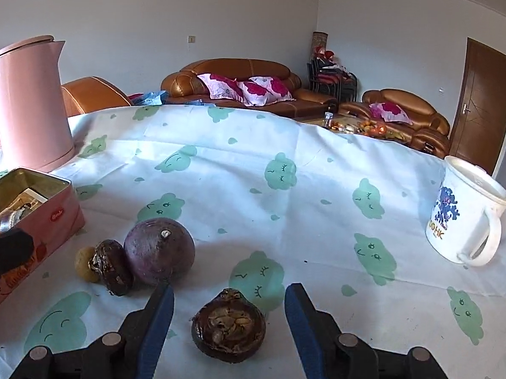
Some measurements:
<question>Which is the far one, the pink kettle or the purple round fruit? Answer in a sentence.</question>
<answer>The pink kettle is more distant.</answer>
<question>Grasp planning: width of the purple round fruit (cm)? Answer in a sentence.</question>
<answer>My estimate is 4.7 cm.</answer>
